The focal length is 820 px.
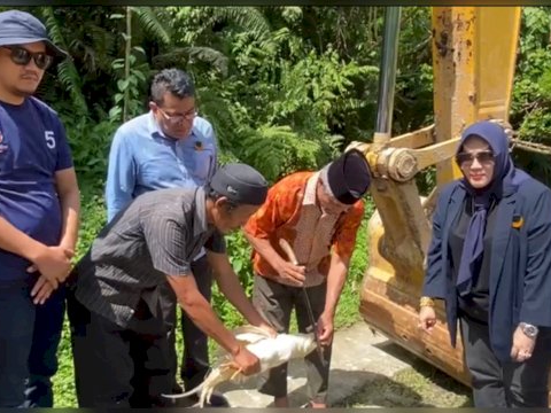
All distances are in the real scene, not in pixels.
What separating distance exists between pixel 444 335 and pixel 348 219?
3.02 feet

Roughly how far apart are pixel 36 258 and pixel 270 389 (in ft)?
4.86

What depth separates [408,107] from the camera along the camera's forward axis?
26.0ft

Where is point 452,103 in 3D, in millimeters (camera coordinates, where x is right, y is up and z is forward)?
(770, 446, 3560)

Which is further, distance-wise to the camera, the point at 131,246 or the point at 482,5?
the point at 131,246

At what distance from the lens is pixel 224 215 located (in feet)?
7.44

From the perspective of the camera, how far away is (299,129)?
680cm

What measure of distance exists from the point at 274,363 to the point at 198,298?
39cm

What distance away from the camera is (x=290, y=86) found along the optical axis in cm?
695

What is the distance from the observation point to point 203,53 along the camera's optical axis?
643 centimetres

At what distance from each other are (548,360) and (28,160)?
1740mm

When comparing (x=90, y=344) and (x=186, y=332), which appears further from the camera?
(x=186, y=332)

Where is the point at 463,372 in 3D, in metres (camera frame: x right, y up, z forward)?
(0.83, -0.73, 3.61)

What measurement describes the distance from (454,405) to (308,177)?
1491mm

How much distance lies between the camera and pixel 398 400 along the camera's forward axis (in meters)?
3.84

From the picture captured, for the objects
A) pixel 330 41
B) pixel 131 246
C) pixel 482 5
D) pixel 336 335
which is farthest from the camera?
pixel 330 41

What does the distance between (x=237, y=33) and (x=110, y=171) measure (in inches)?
179

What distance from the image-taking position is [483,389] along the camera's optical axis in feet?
9.08

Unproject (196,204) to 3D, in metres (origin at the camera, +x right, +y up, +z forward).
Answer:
(-0.22, 0.00, 2.28)

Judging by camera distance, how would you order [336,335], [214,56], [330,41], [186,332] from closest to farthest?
[186,332] → [336,335] → [214,56] → [330,41]

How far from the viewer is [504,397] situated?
8.94ft

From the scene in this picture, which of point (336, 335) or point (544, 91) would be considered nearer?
point (336, 335)

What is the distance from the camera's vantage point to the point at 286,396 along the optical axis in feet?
11.1
